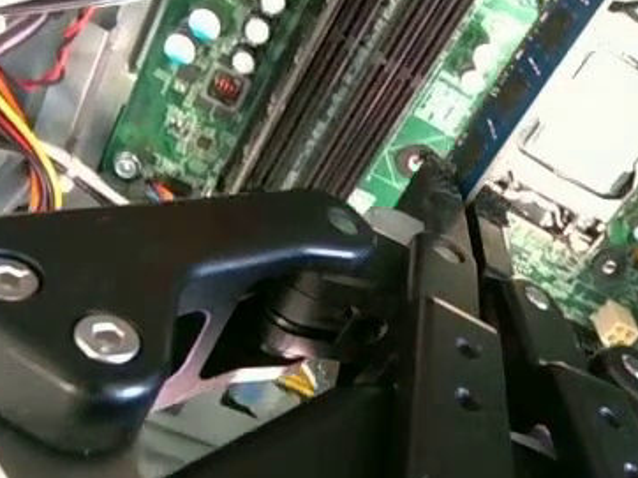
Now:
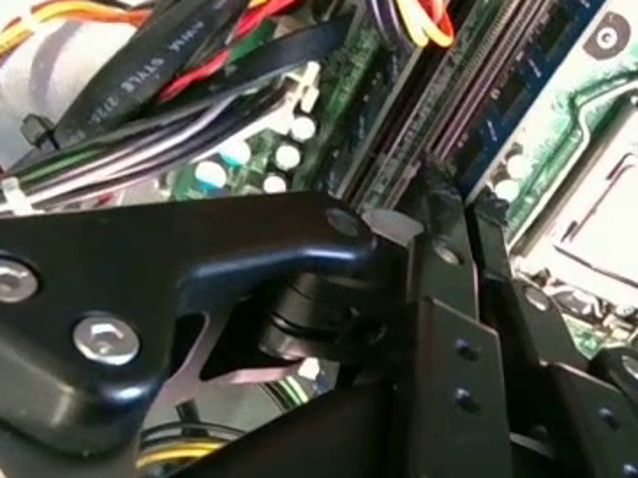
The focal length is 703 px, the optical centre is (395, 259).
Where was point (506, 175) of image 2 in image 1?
[472, 67]
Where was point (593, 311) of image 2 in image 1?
[554, 220]
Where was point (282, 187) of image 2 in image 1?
[251, 64]
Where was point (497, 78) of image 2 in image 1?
out of view
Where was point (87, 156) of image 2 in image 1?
out of view
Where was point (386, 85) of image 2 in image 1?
out of view
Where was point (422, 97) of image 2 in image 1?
out of view
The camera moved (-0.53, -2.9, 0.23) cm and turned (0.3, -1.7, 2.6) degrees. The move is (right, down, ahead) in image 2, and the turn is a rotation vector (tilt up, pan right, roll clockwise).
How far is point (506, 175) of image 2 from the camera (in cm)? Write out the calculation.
In image 1: (472, 67)
Lens distortion: small
Corrected for the turn = (472, 67) rotated by (-0.3, 1.7, -2.6) degrees = (484, 67)
Disparity in y = 67 − 175 = -108 px
Pixels from centre = 67 − 259 = -192 px
Depth = (focal length × move down − pixels from centre × move ahead) / disparity = (703 × (-2.9) − (-192) × 0.23) / (-108) = (-2038.7 − (-44.16)) / (-108) = -1994.54 / (-108) = 18.5 cm
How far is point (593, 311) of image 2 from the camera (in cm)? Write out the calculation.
In image 1: (554, 220)
Lens distortion: small
Corrected for the turn = (554, 220) rotated by (-0.3, 1.7, -2.6) degrees = (574, 216)
Disparity in y = 216 − 311 = -95 px
Pixels from centre = 216 − 259 = -43 px
Depth = (focal length × move down − pixels from centre × move ahead) / disparity = (703 × (-2.9) − (-43) × 0.23) / (-95) = (-2038.7 − (-9.89)) / (-95) = -2028.81 / (-95) = 21.4 cm
